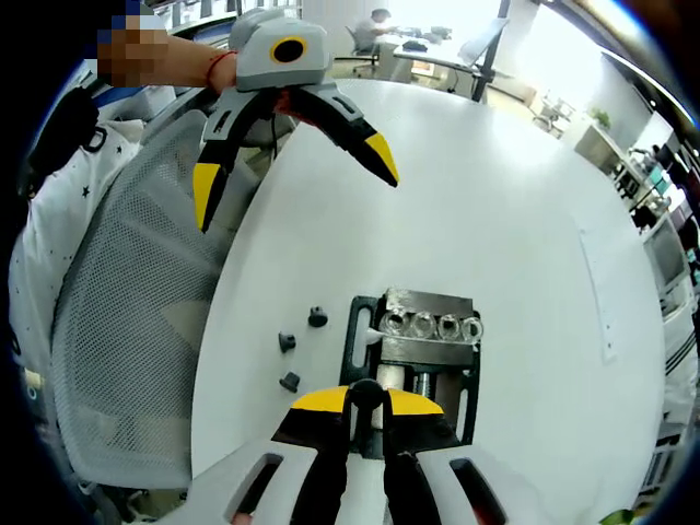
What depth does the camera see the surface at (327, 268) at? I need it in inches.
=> 9.5 in
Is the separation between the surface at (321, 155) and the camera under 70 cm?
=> yes
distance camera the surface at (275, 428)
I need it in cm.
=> 17.4 cm
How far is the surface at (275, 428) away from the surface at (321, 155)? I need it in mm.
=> 362 mm
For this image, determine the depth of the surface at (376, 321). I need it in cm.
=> 20.6 cm
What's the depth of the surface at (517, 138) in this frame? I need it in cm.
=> 42.2 cm
